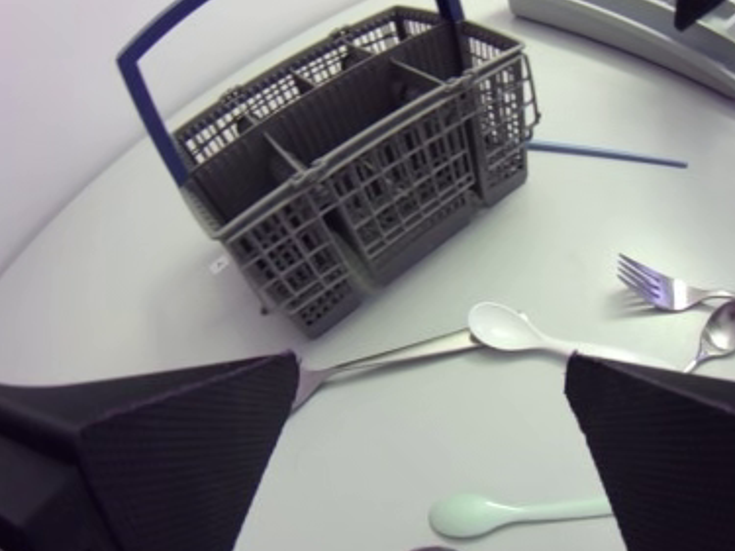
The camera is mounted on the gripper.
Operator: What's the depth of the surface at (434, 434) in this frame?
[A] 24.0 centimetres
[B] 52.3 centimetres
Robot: A
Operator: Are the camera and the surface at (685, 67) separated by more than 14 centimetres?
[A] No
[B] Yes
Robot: B
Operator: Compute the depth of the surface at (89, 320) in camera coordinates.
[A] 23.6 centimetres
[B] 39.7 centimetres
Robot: B
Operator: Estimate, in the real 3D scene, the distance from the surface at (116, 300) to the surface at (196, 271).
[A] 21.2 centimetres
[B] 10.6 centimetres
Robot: B
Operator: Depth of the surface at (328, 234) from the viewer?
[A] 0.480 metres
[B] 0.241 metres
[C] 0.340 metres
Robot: B
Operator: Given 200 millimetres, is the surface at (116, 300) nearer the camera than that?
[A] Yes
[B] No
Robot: B
